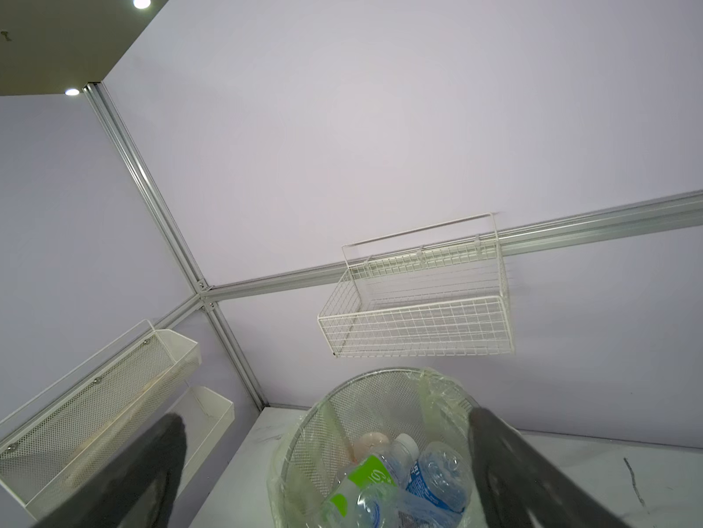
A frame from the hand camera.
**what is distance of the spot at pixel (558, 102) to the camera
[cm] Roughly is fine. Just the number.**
40

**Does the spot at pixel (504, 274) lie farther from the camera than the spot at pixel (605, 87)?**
Yes.

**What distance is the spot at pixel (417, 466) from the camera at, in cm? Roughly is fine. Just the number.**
39

